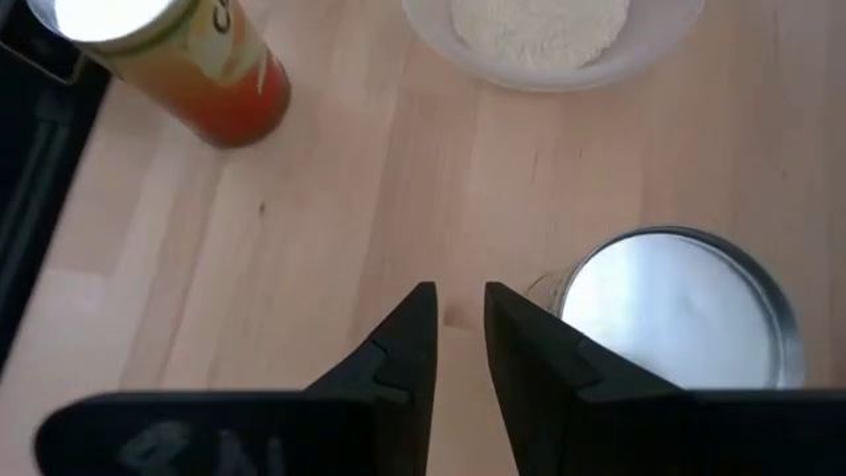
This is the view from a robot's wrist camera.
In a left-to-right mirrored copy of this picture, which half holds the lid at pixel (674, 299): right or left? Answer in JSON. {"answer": "left"}
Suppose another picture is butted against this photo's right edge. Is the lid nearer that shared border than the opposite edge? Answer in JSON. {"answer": "yes"}
